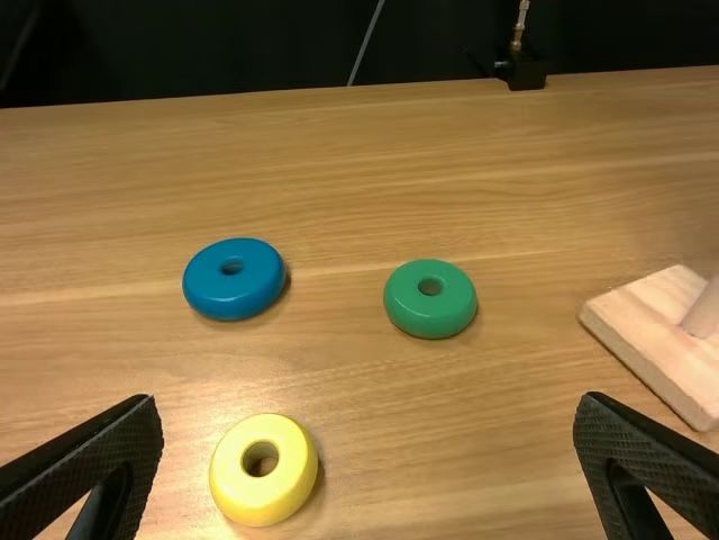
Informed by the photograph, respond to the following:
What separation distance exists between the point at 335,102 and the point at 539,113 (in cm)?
24.0

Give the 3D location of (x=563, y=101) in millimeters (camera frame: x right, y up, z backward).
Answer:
(241, 200, -525)

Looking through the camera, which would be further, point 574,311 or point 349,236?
point 349,236

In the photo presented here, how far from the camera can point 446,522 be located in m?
0.19

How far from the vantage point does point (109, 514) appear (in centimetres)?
6.7

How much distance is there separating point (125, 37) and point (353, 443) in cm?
59.1

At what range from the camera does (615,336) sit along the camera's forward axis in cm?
24.9

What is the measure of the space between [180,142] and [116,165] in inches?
2.71

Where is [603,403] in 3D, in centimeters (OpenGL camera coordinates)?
(4.1, -2.3, -7.5)

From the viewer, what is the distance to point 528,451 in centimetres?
21.2

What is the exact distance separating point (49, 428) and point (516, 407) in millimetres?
244

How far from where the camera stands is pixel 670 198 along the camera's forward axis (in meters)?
0.37

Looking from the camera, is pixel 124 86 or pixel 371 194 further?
pixel 124 86

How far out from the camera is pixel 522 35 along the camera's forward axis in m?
0.56

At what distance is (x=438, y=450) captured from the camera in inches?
8.42

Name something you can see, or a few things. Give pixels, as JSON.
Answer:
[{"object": "yellow ring", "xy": [263, 469]}]

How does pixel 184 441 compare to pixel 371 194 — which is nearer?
pixel 184 441

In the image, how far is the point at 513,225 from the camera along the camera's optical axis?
1.140 feet
